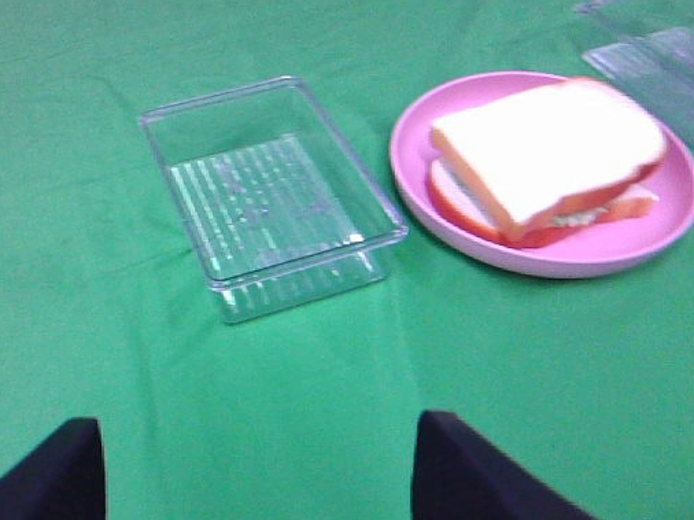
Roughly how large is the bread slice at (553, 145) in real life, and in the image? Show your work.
Actual size ≈ 13.9 cm
Endpoints: (466, 187), (638, 105)
Size in the image = √((638 - 466)² + (187 - 105)²) = 191 px
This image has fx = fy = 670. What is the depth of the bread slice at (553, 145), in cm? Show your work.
Depth = focal length · actual size / size in the image = 670 · 13.9 / 191 = 48.8 cm
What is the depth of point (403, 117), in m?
0.529
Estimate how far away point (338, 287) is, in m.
0.452
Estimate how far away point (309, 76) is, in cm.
62.7
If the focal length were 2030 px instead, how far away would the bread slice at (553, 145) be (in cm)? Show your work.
Depth = focal length · actual size / size in the image = 2030 · 13.9 / 191 = 147.7 cm
